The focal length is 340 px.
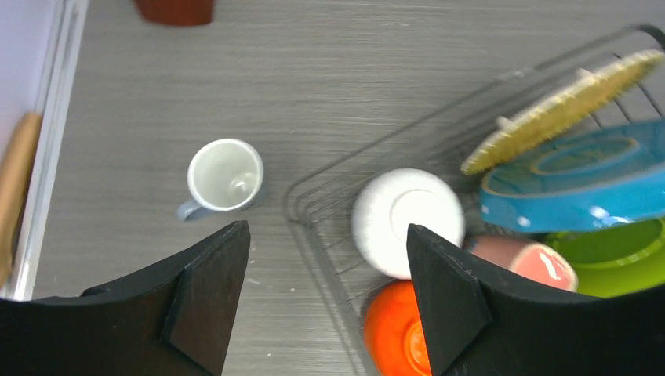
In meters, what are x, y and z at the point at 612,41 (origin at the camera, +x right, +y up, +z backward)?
(0.374, 0.197, -0.448)

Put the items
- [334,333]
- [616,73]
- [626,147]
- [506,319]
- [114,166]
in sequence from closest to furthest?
[506,319] < [616,73] < [626,147] < [334,333] < [114,166]

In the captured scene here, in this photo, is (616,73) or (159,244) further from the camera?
(159,244)

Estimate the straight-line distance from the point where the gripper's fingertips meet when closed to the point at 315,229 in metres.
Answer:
0.25

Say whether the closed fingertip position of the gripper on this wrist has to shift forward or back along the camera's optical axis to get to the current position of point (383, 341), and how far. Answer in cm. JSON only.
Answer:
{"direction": "forward", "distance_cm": 15.8}

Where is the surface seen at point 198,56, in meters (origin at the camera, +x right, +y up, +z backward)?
(-0.175, 0.172, -0.438)

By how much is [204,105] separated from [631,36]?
1.879 ft

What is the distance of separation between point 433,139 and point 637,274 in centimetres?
23.1

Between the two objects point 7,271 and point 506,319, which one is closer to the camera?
point 506,319

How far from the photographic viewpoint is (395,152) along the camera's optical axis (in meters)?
0.41

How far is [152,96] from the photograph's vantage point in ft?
1.40

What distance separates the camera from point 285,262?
0.39 m

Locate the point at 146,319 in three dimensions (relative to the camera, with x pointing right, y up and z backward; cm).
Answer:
(-3.8, -2.6, -6.8)

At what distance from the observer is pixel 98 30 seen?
44.4 cm

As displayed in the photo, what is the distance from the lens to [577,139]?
1.053 ft

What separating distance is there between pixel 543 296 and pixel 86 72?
540mm

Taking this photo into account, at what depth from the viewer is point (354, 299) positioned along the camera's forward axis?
14.95 inches

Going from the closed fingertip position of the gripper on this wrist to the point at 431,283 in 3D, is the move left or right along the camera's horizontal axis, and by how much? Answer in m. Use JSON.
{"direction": "right", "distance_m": 0.037}

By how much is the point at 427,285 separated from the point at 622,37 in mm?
542

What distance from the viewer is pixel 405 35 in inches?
17.55

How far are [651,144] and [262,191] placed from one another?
0.36m

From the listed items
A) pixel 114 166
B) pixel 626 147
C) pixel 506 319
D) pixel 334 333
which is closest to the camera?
pixel 506 319

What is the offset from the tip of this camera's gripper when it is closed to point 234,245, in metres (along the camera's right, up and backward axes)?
(-0.034, -0.003, 0.020)

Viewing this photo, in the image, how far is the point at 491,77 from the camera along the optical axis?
435 millimetres

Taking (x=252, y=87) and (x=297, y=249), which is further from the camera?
(x=252, y=87)

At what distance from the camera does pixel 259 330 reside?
1.220 ft

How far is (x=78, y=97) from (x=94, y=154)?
3.23 inches
